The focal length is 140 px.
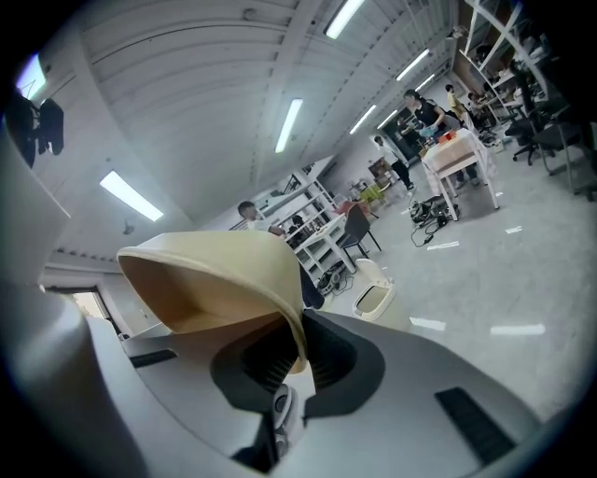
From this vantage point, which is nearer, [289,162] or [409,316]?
[409,316]

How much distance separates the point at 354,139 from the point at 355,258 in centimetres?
425.0

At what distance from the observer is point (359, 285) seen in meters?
1.62

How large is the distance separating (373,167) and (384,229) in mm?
2928

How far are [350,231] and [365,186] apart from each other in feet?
11.33

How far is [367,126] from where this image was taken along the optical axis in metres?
3.83

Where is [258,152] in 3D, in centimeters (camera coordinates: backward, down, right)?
(-255.9, -178.9, -88.9)

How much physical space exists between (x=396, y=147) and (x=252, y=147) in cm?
503.4

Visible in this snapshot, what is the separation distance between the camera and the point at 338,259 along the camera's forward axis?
289.2cm

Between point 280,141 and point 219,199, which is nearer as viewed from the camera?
point 280,141

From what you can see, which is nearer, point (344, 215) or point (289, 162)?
point (344, 215)

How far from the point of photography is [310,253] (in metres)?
2.58

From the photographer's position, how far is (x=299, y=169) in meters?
4.13

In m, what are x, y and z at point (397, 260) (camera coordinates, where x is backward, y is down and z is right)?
(-1.447, 0.242, 1.105)

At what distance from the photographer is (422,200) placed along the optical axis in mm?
2090

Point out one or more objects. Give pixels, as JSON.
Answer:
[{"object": "container", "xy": [215, 275]}]

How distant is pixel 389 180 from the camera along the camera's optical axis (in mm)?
4024

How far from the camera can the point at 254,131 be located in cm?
204.7
